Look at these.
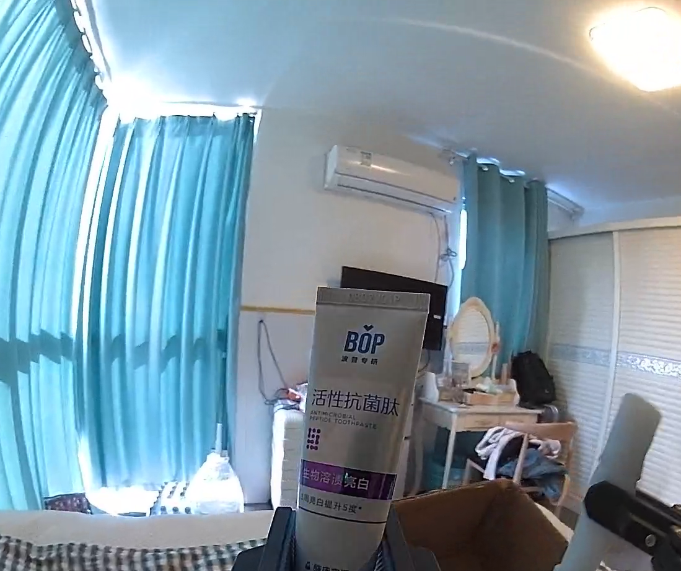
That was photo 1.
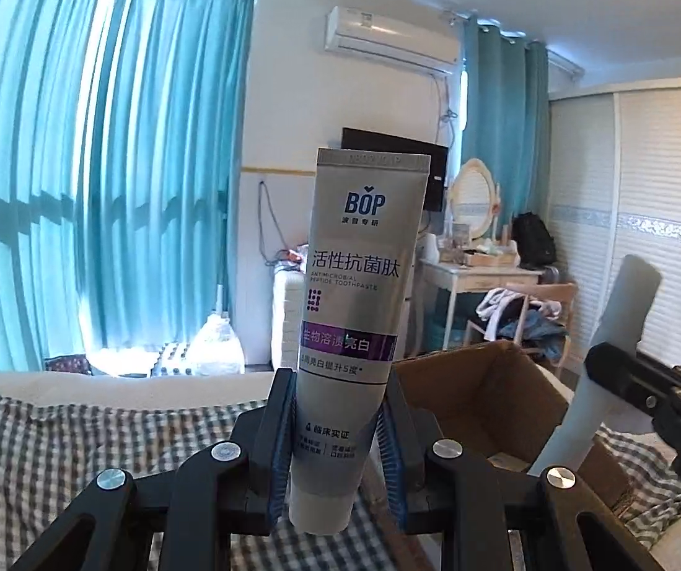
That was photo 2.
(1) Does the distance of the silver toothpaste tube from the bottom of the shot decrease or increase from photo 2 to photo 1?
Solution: decrease
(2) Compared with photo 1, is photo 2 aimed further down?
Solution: yes
